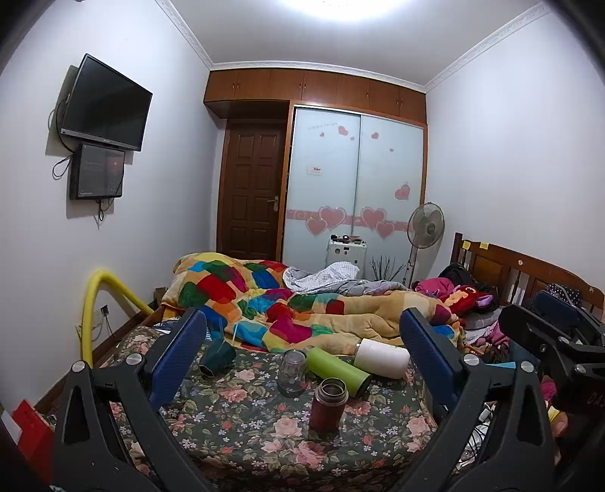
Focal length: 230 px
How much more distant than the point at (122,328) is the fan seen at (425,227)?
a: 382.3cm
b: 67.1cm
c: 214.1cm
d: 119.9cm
b
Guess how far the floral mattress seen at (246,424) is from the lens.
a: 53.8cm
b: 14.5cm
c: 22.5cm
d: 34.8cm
d
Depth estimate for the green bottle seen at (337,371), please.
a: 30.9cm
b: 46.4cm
b
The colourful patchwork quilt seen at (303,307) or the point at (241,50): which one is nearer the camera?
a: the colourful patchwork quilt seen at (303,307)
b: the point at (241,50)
a
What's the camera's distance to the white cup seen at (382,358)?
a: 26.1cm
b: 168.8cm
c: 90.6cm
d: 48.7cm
d
